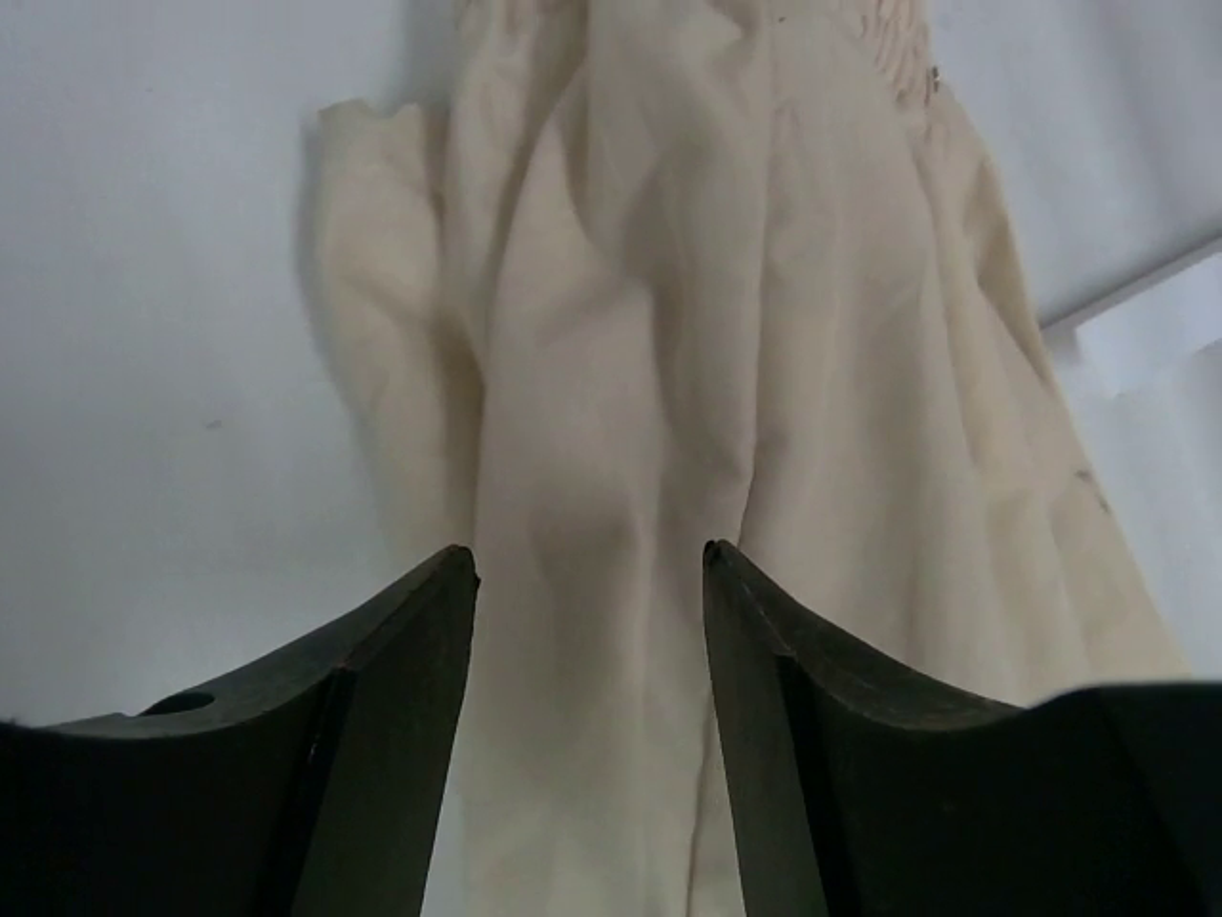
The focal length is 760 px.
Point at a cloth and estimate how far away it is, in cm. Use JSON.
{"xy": [676, 295], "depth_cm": 17.3}
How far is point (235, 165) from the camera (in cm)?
22.9
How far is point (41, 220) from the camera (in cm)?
21.8
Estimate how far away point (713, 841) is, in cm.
18.1
